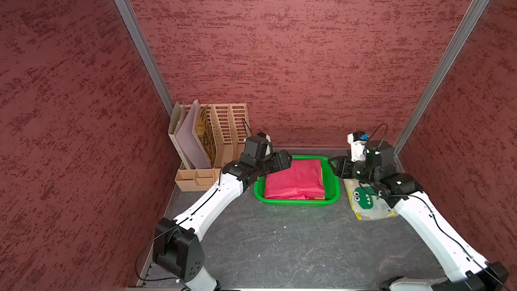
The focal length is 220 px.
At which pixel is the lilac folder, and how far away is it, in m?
(195, 157), 0.976 m
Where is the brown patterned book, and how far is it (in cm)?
(205, 132), 103.2 cm
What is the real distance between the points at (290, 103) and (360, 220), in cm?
62.7
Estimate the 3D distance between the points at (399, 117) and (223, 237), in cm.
102.5
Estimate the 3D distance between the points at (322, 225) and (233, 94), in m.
0.719
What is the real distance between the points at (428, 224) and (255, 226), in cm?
65.6
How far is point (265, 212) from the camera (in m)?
0.979
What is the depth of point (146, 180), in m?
0.882
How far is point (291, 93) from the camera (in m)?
1.001
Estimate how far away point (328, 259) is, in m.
0.854
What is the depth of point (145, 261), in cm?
88.8
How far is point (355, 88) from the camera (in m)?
0.979
